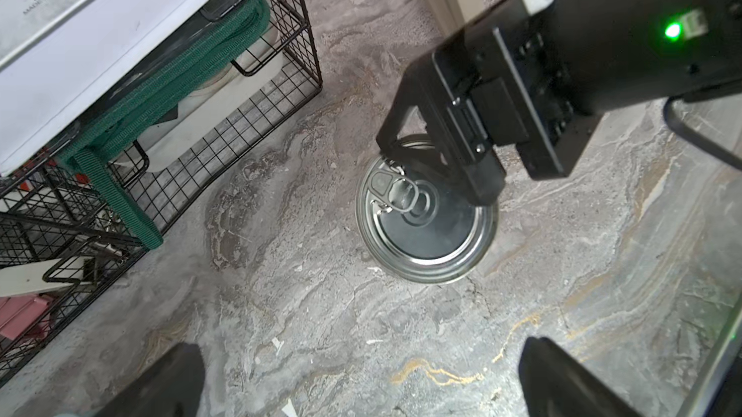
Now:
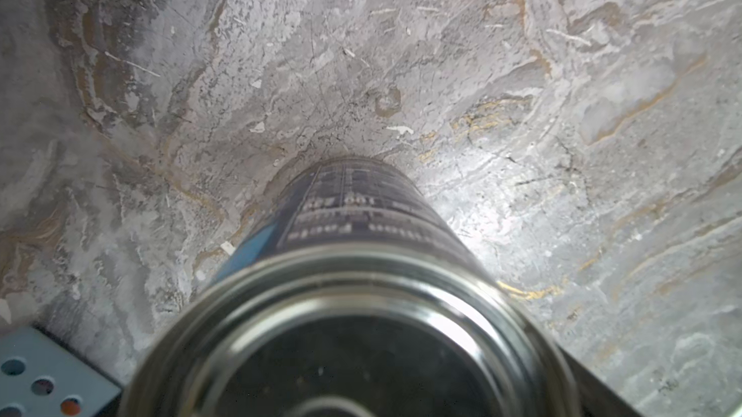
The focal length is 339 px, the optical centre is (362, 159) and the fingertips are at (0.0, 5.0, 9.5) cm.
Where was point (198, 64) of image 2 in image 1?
[272, 236]
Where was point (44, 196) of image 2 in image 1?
[181, 308]
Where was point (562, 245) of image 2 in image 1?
[478, 343]
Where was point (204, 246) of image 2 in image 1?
[262, 340]
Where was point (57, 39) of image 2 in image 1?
[207, 225]
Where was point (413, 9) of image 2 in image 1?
[379, 207]
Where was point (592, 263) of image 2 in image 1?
[501, 357]
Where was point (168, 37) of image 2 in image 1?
[259, 223]
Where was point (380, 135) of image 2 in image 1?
[363, 272]
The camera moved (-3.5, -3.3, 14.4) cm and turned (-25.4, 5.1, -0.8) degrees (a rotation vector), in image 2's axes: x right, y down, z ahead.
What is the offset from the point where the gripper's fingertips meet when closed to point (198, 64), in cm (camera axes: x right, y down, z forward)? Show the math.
In image 1: (272, 236)
Lens distortion: small
Corrected for the turn = (272, 236) rotated by (25.4, -5.1, 0.8) degrees = (238, 82)
Disparity in x = 238 - 198 = 40 px
Pixels from centre = 238 - 362 = -124 px
Depth = (focal length · move right - pixels from centre · move ahead) / disparity = (339 · (-3.5) - (-124) · 14.4) / 40 = (-1186.5 - (-1785.6)) / 40 = 599.1 / 40 = 15.0 cm
Right of the camera ≈ -7.2 cm
Down from the camera ≈ -4.0 cm
Offset = (right, down, depth) - fingertips = (-7.2, -4.0, 15.0) - (0.0, 5.0, 9.5) = (-7.2, -9.0, 5.5) cm
If I closed now, would that point be between the fingertips? no
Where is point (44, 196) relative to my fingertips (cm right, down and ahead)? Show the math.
In image 1: (181, 308)
Lens distortion: small
Corrected for the turn = (181, 308) rotated by (25.4, -5.1, 0.8) degrees = (157, 150)
Disparity in x = 157 - 44 = 113 px
Pixels from centre = 157 - 362 = -205 px
Depth = (focal length · move right - pixels from centre · move ahead) / disparity = (339 · (-3.5) - (-205) · 14.4) / 113 = (-1186.5 - (-2952)) / 113 = 1765.5 / 113 = 15.6 cm
Right of the camera = (x - centre x) · depth / focal length = (44 - 362) · 15.6 / 339 = -14.6 cm
Down from the camera = (y - centre y) · depth / focal length = (196 - 159) · 15.6 / 339 = 1.7 cm
Offset = (right, down, depth) - fingertips = (-14.6, 1.7, 15.6) - (0.0, 5.0, 9.5) = (-14.6, -3.3, 6.1) cm
If I closed now, would that point be between the fingertips? no
